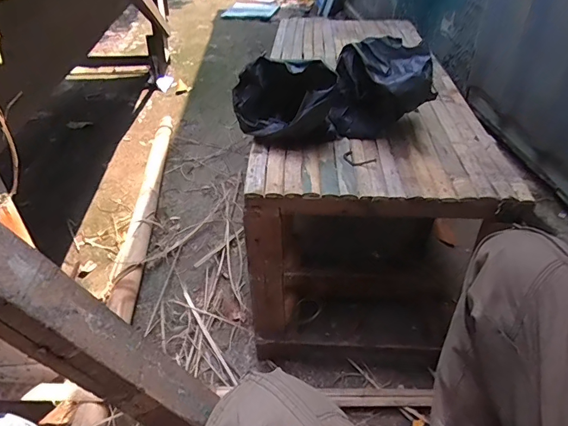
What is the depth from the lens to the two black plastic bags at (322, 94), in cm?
76.3
